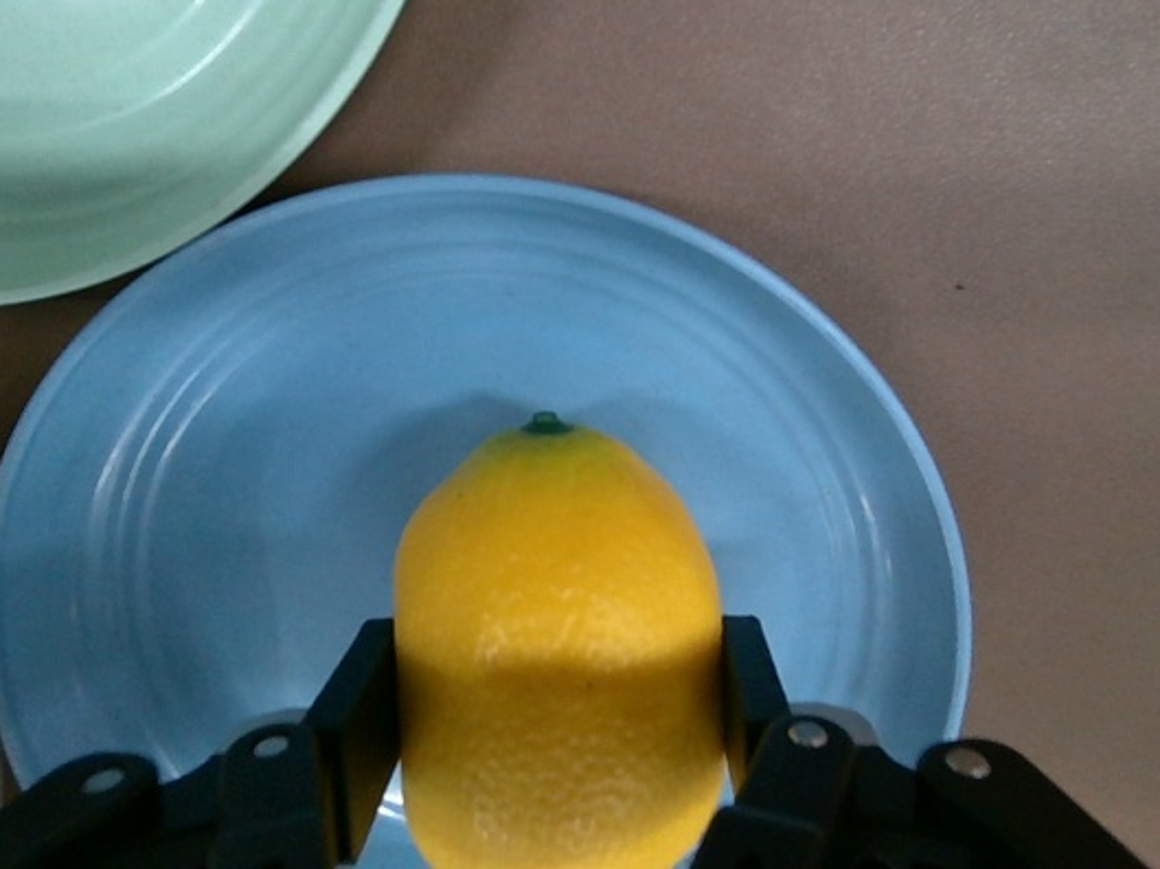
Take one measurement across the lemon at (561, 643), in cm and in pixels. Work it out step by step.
Real span ≈ 5.4 cm
Endpoints: (395, 649), (722, 639)
Span in the image = √((722 − 395)² + (649 − 639)²) = 327 px
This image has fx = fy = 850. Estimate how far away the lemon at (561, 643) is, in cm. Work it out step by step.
Distance from the camera = focal length × real span ÷ span in the image = 850 × 5.4 ÷ 327 = 14.0 cm
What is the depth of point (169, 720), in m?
0.19
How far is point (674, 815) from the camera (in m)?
0.13
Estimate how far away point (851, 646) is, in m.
0.18
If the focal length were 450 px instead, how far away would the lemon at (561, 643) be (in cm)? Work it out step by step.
Distance from the camera = focal length × real span ÷ span in the image = 450 × 5.4 ÷ 327 = 7.4 cm
